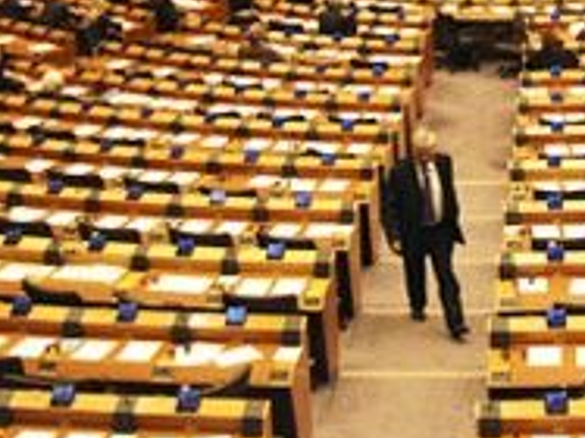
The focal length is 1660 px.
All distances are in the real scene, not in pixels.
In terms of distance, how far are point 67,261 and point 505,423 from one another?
163 inches

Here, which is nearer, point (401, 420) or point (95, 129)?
point (401, 420)

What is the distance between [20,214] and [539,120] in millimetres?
5071

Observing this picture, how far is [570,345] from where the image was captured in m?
10.1

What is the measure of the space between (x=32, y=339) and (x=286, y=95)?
6.42 meters

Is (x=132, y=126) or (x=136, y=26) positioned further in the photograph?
(x=136, y=26)

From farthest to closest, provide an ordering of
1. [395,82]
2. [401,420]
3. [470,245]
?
[395,82], [470,245], [401,420]

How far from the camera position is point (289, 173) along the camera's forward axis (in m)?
14.1

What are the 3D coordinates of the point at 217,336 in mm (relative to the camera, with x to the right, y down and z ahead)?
(-450, 721, 10483)

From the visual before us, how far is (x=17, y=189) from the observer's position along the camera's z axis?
1379cm

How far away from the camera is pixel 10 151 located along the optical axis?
1509 cm

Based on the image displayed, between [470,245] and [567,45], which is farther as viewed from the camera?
[567,45]

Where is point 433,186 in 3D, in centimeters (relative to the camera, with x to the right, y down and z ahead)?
(100, -23, 1186)

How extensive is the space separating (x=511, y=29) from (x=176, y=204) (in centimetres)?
825

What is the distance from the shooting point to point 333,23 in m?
19.8

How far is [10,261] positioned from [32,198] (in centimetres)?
151

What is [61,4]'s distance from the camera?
784 inches

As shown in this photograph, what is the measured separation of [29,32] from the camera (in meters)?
19.7

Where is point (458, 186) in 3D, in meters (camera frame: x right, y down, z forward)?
(1.60, -0.31, 16.03)

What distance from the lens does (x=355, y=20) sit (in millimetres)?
20114

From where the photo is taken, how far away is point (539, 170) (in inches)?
539

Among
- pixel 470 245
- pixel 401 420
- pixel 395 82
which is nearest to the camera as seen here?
pixel 401 420

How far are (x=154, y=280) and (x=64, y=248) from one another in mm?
976
